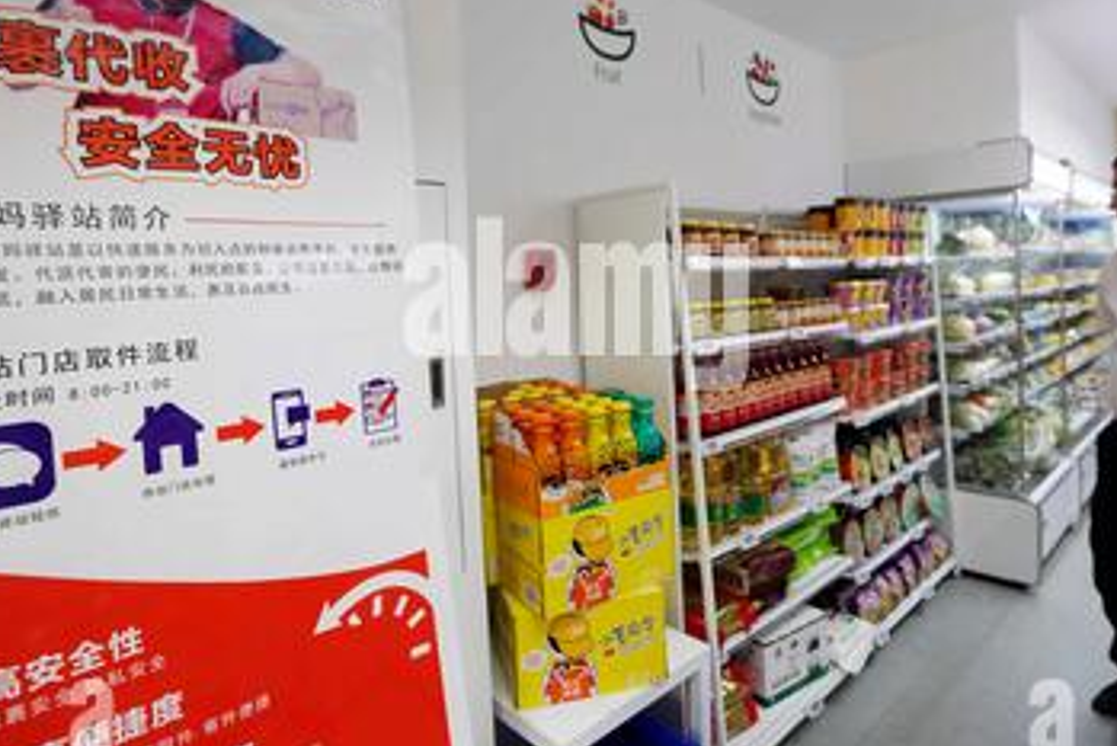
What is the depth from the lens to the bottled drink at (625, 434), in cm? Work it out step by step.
Opposite edges: (624, 401), (628, 468)
Actual size across the view ~ 18.6 cm
Size in pixels = sqrt((628 - 624)**2 + (468 - 401)**2) = 67 px
Focal length ~ 650 px
Distance from the camera = focal length * actual size / size in pixels = 650 * 18.6 / 67 = 180.4 cm
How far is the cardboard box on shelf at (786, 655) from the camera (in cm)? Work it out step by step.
Opposite edges: (752, 679), (827, 630)
Actual size across the view ~ 34.1 cm
Size in pixels = sqrt((827 - 752)**2 + (679 - 630)**2) = 90 px
Distance from the camera = focal length * actual size / size in pixels = 650 * 34.1 / 90 = 246.3 cm
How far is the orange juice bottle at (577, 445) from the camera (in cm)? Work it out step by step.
Opposite edges: (573, 412), (580, 479)
Actual size across the view ~ 17.7 cm
Size in pixels = sqrt((580 - 573)**2 + (479 - 412)**2) = 67 px
Distance from the camera = focal length * actual size / size in pixels = 650 * 17.7 / 67 = 171.7 cm
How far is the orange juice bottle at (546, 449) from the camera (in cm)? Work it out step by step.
Opposite edges: (542, 413), (552, 485)
Actual size across the view ~ 18.4 cm
Size in pixels = sqrt((552 - 542)**2 + (485 - 413)**2) = 73 px
Distance from the camera = focal length * actual size / size in pixels = 650 * 18.4 / 73 = 163.8 cm
